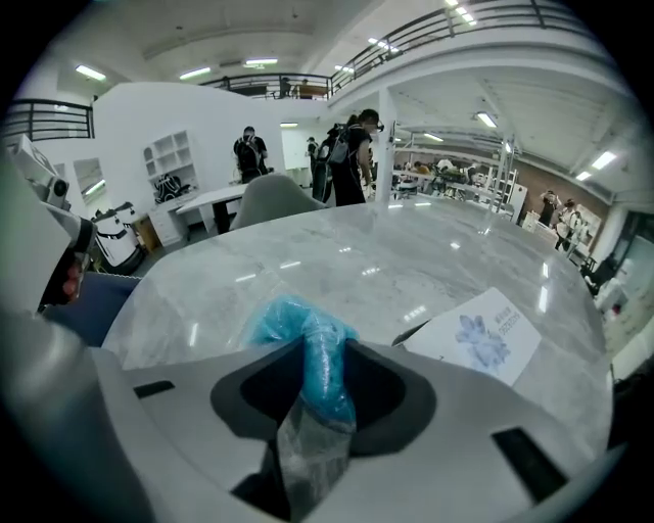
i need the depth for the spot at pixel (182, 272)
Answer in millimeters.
208 mm
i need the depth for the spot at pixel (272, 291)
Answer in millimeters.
167 mm
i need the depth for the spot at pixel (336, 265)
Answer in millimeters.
203 mm
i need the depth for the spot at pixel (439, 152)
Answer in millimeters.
1628 mm
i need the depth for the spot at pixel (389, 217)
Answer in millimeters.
349 mm
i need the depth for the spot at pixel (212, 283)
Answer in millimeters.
183 mm
